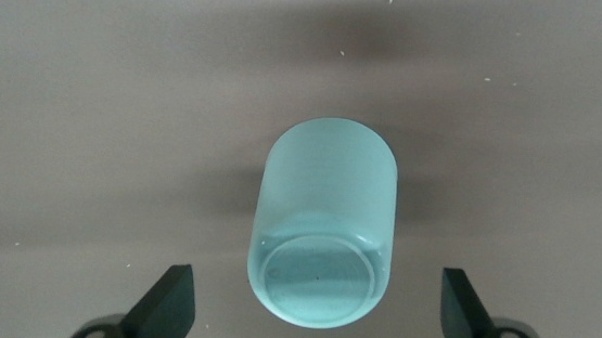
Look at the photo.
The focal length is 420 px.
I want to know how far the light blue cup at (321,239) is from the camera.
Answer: 0.155m.
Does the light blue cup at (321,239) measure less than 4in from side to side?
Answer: Yes.
